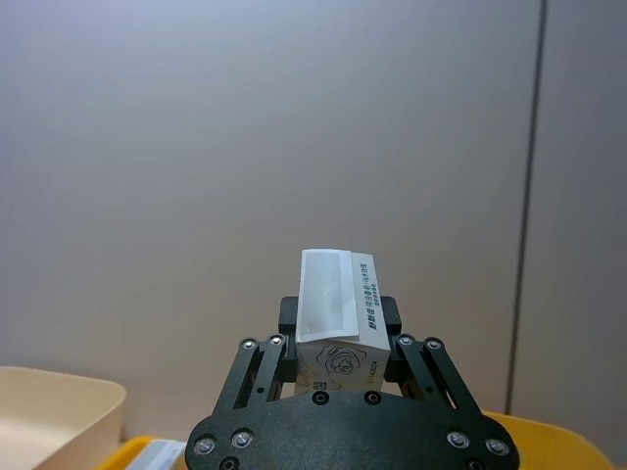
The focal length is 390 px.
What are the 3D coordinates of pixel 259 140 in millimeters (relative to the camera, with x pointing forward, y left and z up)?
(449, 65, 110)

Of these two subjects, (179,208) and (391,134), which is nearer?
(391,134)

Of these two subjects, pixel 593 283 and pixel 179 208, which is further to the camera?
pixel 179 208

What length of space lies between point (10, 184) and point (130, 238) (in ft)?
0.655

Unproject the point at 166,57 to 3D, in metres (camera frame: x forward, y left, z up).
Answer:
(0.465, 0.182, 0.216)

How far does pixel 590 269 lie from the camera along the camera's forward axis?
1.284 feet

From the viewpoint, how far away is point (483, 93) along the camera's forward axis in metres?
0.402

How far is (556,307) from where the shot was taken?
39.9 centimetres

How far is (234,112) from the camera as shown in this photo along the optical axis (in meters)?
0.453

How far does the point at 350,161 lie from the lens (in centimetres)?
43.2

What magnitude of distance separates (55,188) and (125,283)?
16.1 centimetres

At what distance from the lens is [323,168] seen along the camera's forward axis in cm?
43.7

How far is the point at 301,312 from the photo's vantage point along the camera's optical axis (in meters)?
0.152

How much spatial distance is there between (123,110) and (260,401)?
46.8cm

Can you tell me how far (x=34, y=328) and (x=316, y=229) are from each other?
0.422m

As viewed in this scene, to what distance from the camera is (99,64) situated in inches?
19.02

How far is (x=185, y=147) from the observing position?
46.6 cm

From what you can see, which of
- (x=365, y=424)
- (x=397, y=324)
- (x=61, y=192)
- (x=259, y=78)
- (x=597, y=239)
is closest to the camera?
(x=365, y=424)

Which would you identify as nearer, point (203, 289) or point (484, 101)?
point (484, 101)

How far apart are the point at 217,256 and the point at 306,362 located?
34.0cm

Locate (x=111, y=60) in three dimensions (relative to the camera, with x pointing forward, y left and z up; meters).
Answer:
(0.480, 0.257, 0.220)

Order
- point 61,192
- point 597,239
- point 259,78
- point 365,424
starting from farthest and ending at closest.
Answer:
point 61,192 → point 259,78 → point 597,239 → point 365,424

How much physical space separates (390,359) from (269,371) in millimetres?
46
